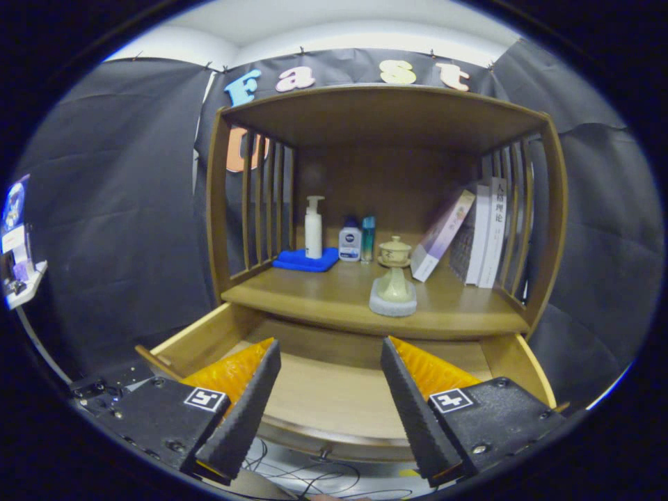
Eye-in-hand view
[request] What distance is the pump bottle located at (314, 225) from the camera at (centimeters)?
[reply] around 58.3 centimeters
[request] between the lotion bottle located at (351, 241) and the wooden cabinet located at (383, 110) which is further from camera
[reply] the lotion bottle
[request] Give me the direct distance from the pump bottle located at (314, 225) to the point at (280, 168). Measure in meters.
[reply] around 0.199 meters
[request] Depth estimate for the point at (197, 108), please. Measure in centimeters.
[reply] around 87.9 centimeters
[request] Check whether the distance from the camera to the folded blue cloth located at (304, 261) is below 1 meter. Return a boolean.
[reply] true
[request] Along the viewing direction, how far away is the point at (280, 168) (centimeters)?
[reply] around 53.7 centimeters
